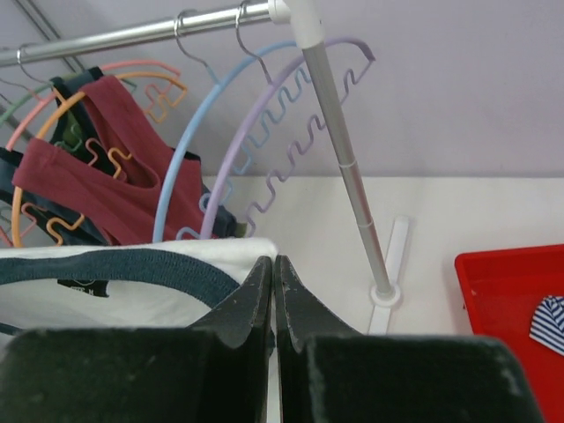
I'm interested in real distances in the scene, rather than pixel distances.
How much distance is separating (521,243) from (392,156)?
0.319 meters

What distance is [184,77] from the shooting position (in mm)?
788

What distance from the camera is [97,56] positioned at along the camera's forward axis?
0.800m

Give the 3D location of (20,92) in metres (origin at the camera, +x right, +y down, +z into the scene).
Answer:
(-0.548, -0.257, 0.716)

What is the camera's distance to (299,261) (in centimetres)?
78.4

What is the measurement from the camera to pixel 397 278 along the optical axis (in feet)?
2.252

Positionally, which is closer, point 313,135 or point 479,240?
point 479,240

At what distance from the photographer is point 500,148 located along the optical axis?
71.6 cm

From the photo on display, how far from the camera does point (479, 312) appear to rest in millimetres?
602

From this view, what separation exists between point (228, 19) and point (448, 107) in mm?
531

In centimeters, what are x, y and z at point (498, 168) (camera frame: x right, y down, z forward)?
(48.0, -10.1, 75.8)

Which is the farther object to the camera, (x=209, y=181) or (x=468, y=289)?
(x=209, y=181)

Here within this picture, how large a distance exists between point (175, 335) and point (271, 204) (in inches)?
34.83

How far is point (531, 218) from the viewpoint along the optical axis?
27.00 inches

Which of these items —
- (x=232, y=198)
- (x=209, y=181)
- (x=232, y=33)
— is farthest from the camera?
(x=209, y=181)

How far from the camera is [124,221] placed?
0.551m

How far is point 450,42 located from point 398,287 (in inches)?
17.36
